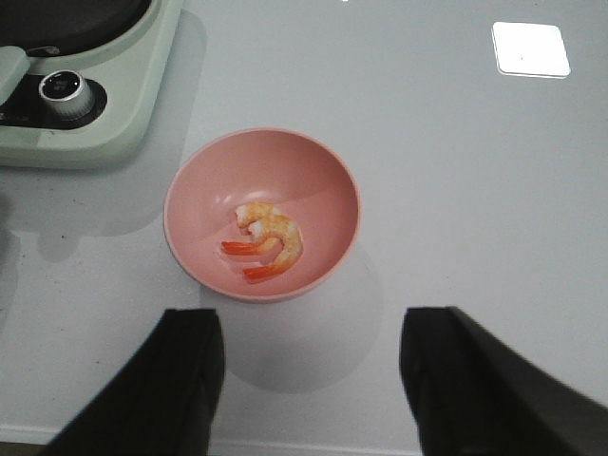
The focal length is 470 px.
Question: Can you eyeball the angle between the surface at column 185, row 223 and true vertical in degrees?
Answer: 22

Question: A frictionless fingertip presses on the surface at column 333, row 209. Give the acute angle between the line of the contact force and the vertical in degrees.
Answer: 56

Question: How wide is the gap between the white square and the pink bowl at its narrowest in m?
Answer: 0.230

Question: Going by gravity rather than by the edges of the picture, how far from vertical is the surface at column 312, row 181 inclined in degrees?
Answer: 36

